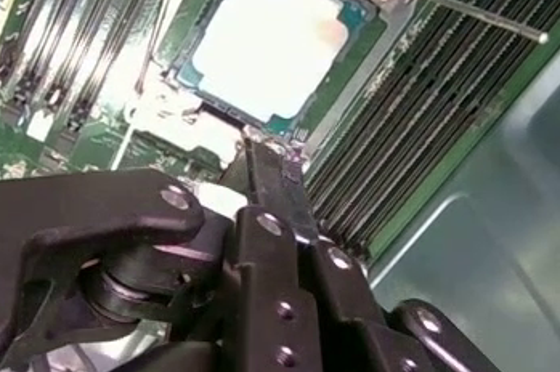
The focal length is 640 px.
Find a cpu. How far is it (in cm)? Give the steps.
Position in the image: (267, 37)
Edges: (217, 11), (323, 77)
Span in pixels = sqrt((323 - 217)**2 + (77 - 11)**2) = 125 px
Physical span ~ 4.3 cm
Depth = focal length * physical span / span in pixels = 640 * 4.3 / 125 = 22.0 cm
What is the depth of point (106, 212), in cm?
10.0
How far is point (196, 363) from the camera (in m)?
0.084
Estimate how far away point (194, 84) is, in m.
0.227
